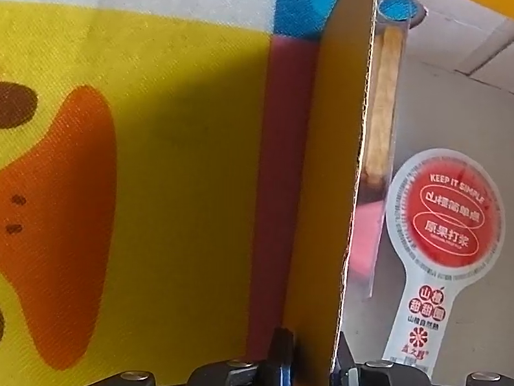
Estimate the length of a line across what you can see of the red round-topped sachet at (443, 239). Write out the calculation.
Real size ≈ 8.6 cm
Edge pixels: (442, 343), (445, 149)
Apparent size = sqrt((445 - 442)^2 + (343 - 149)^2) = 194 px
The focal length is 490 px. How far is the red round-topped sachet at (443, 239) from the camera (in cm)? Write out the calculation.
Depth = focal length * real size / apparent size = 490 * 8.6 / 194 = 21.7 cm
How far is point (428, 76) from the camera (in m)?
0.223
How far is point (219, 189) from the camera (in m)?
0.192
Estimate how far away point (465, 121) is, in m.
0.225
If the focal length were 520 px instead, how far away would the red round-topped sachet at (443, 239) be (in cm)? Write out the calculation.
Depth = focal length * real size / apparent size = 520 * 8.6 / 194 = 23.1 cm
